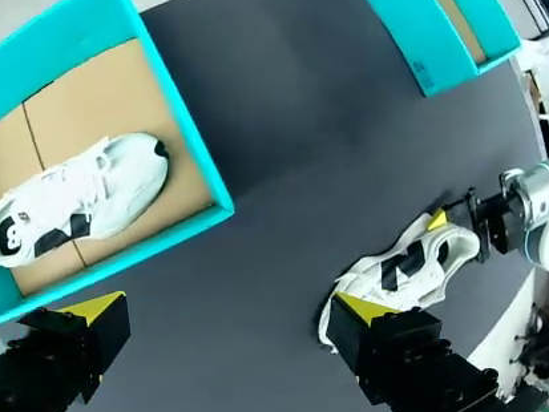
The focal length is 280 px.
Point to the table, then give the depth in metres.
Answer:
(259, 305), 0.394 metres

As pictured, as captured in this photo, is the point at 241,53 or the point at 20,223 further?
the point at 241,53

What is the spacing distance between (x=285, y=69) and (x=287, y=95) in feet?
0.14

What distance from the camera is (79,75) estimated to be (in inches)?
11.94

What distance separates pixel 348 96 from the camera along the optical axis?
0.41 meters

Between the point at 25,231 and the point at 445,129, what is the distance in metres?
0.69

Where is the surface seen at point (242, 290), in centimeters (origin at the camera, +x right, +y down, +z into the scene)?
(-4.3, 12.0, 38.6)

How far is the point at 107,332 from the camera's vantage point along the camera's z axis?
77 millimetres

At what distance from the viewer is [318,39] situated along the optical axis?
399 mm

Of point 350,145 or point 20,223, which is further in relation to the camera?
point 350,145

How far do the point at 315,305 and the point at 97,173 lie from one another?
0.35m

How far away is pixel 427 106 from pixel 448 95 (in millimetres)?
89

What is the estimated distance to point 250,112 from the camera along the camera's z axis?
0.38m

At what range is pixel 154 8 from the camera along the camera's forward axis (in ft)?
1.09

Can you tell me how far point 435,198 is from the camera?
1.539 ft

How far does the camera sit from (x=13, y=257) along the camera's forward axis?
22.2cm

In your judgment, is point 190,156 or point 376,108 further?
point 376,108

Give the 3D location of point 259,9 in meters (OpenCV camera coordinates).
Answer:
(-0.012, -0.314, 0.373)
